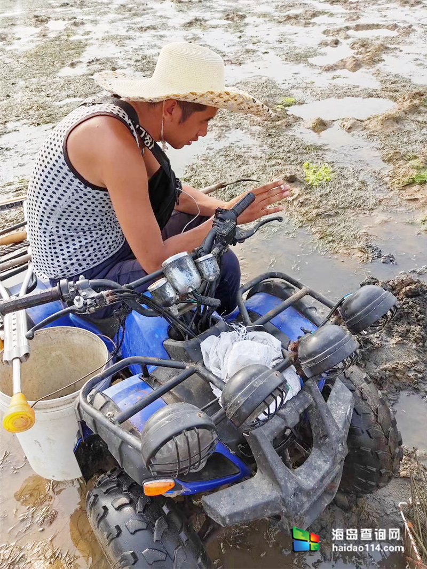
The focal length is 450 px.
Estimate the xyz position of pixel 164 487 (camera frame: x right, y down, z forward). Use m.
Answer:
(-0.16, 0.65, 1.43)

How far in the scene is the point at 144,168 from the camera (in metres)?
1.98

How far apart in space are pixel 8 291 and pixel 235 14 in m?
11.6

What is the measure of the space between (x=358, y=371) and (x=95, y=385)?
48.0 inches

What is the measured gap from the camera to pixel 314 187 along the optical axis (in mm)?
4703

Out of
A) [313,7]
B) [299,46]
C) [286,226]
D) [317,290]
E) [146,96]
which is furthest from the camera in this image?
[313,7]

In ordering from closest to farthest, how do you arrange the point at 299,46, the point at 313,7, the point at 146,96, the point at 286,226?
the point at 146,96, the point at 286,226, the point at 299,46, the point at 313,7

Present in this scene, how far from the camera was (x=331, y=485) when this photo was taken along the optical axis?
1.69 meters

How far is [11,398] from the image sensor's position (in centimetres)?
178

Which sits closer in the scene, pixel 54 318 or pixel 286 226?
pixel 54 318

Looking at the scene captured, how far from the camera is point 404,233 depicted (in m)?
4.05

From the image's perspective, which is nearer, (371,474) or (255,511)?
(255,511)

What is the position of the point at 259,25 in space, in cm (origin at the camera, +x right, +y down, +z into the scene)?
(110, -624, 1072)

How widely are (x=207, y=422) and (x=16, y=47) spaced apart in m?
12.0

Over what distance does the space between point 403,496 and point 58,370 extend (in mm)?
1912

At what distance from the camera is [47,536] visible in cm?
231

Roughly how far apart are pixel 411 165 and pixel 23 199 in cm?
396

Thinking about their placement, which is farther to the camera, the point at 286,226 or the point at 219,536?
the point at 286,226

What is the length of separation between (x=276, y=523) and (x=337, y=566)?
0.36 metres

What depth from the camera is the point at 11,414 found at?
5.21 feet

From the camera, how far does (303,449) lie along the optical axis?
1.99 meters

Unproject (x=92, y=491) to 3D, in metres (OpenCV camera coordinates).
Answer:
(-0.52, 0.89, 1.92)

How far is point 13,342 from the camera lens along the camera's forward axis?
1.91m
